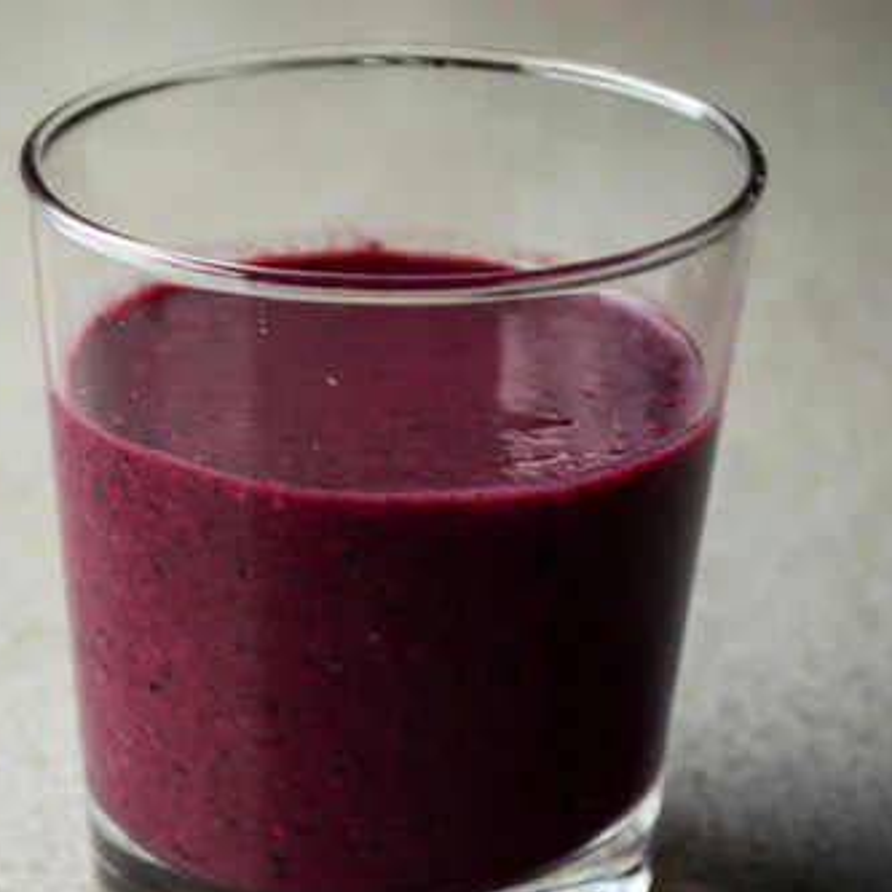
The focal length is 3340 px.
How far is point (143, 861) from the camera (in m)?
0.413
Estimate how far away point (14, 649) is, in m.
0.502
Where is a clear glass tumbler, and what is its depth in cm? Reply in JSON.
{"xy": [384, 515], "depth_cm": 37.3}
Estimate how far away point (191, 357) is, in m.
0.388
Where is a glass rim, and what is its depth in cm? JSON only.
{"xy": [389, 285], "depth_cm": 36.0}
